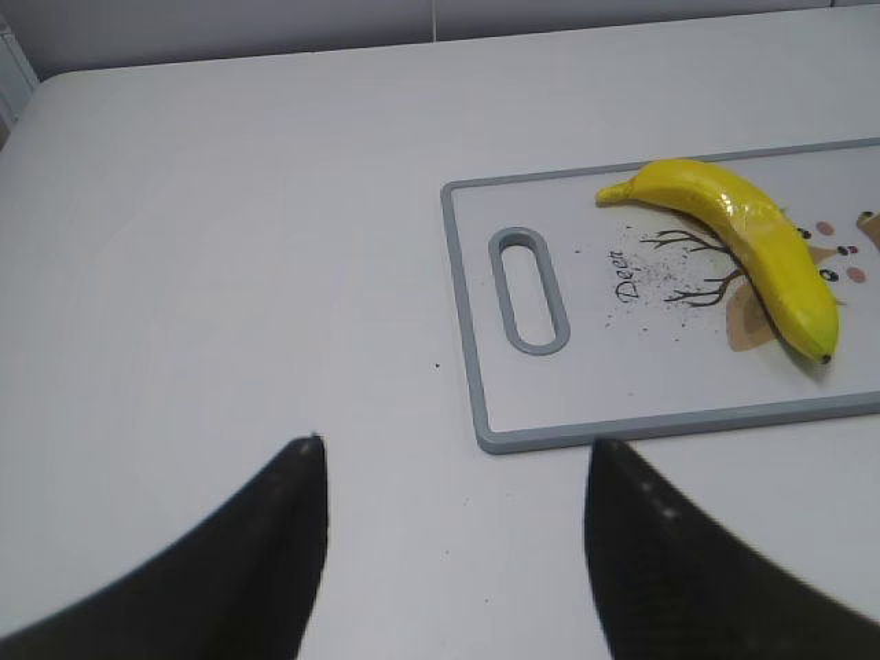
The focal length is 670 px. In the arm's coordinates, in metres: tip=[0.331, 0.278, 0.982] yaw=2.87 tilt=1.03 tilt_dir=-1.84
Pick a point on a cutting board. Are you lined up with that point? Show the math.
Cutting board: at (475, 330)
Where the gripper would land, going straight down: below the picture
Gap right in the picture ≈ 0.016 m
Gap up in the picture ≈ 0.207 m
Picture right, in the arm's axes = (cos(yaw), sin(yaw)) = (cos(2.87), sin(2.87)) = (-0.963, 0.268)
Picture up, in the arm's axes = (-sin(yaw), cos(yaw)) = (-0.268, -0.963)
Move = gap right × picture right + gap up × picture up = 0.016 × (-0.963, 0.268) + 0.207 × (-0.268, -0.963) = (-0.071, -0.195) m
Goal = tip + move = (0.331, 0.278) + (-0.071, -0.195) = (0.260, 0.083) m
Distance to move = √((-0.071)² + (-0.195)²) = 0.208 m
Lined up (within 0.02 m)? 0.208 ≥ 0.02, so no
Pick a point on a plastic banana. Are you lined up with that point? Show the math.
Plastic banana: at (750, 246)
Where the gripper would land, going straight down: below the picture
Gap right in the picture ≈ 0.191 m
Gap up in the picture ≈ 0.254 m
Picture right, in the arm's axes = (cos(yaw), sin(yaw)) = (cos(2.87), sin(2.87)) = (-0.963, 0.268)
Picture up, in the arm's axes = (-sin(yaw), cos(yaw)) = (-0.268, -0.963)
Move = gap right × picture right + gap up × picture up = 0.191 × (-0.963, 0.268) + 0.254 × (-0.268, -0.963) = (-0.252, -0.193) m
Goal = tip + move = (0.331, 0.278) + (-0.252, -0.193) = (0.079, 0.085) m
Distance to move = √((-0.252)² + (-0.193)²) = 0.317 m
Lined up (within 0.02 m)? 0.317 ≥ 0.02, so no
